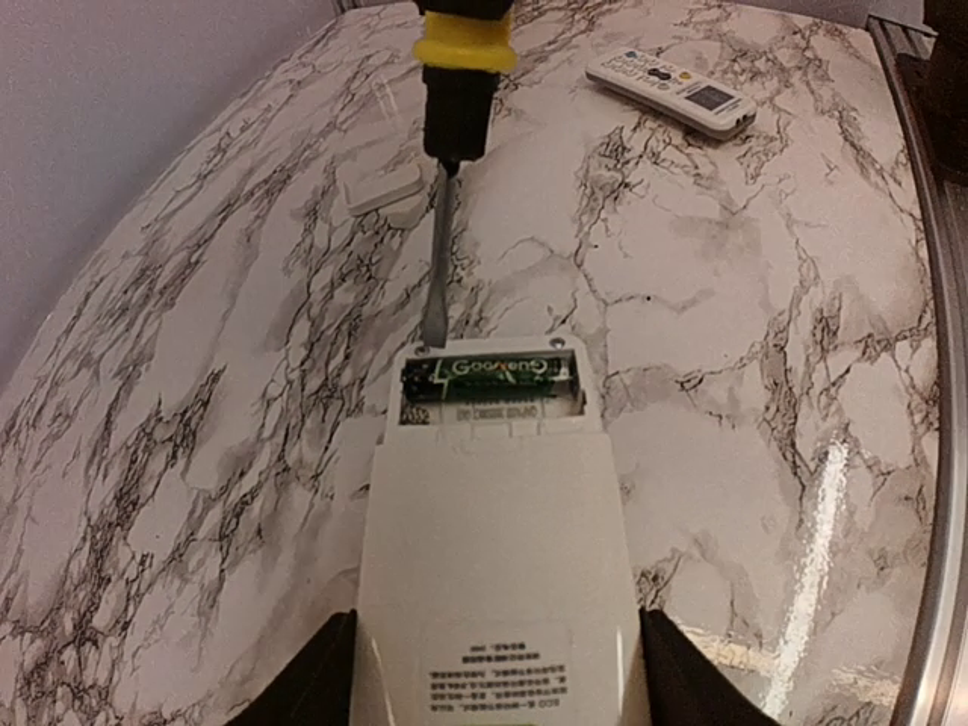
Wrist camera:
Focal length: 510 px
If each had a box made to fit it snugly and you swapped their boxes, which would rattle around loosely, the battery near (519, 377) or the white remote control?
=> The battery.
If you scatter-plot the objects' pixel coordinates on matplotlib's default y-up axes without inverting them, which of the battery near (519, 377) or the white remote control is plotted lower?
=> The white remote control.
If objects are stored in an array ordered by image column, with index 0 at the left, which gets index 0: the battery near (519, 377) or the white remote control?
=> The battery.
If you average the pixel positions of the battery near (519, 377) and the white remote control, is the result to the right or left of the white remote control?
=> Left.
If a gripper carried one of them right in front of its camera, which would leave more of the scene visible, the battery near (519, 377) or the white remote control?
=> The battery.
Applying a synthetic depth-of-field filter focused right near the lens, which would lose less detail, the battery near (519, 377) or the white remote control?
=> The battery.
